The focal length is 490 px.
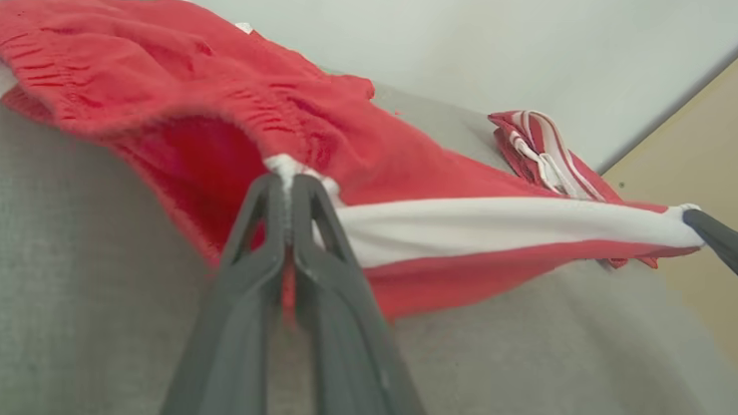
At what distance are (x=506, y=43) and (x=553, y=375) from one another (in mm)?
611

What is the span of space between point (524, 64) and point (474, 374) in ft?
2.304

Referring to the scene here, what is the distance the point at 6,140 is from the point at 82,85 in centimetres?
4.8

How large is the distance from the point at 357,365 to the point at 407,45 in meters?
0.694

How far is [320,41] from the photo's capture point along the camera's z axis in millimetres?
627

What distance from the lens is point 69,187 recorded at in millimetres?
184

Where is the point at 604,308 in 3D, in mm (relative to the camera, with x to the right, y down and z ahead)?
(186, 81, 439)

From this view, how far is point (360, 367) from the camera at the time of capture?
6.8 cm

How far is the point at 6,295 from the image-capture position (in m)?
0.140

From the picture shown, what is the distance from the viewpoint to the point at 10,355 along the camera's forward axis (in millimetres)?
131

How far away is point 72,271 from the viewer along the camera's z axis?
16.1 cm

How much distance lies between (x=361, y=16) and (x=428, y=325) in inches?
18.43

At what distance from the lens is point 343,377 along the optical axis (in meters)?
0.067

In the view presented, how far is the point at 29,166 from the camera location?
17.8 cm

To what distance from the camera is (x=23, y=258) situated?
151 mm

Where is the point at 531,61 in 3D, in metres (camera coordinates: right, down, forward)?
(0.268, -0.248, 0.872)

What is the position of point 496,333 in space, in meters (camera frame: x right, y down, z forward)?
(0.077, 0.079, 0.331)

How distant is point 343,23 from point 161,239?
0.502 meters
